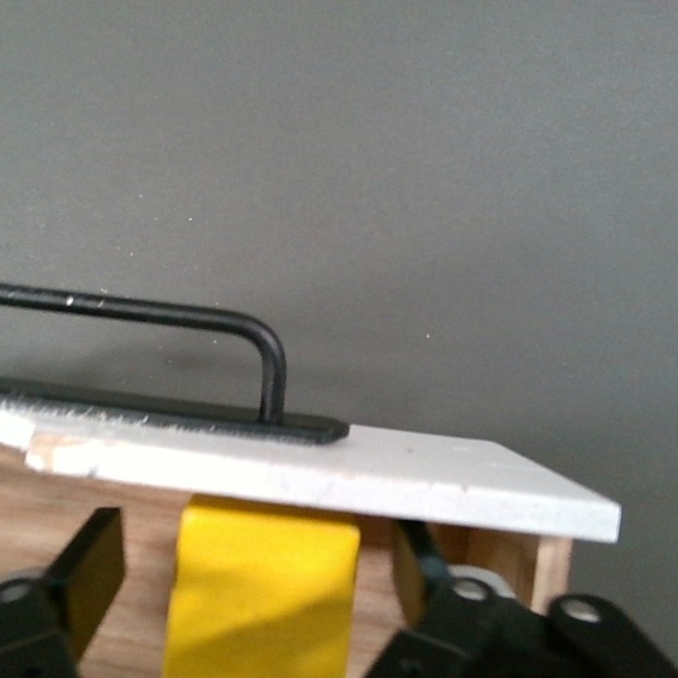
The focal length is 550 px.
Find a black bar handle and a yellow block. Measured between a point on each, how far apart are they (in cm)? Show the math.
Black bar handle: at (242, 325), depth ≈ 16.0 cm
Yellow block: at (260, 606), depth ≈ 14.6 cm
Difference in the image plane ≈ 7.6 cm
Depth difference = 16.0 - 14.6 = 1.4 cm
Total distance = sqrt(difference in the image plane^2 + depth difference^2) = sqrt(7.6^2 + 1.4^2) = 7.7 cm
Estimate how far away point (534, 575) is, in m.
0.146
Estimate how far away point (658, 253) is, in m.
0.317
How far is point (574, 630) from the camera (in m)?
0.096
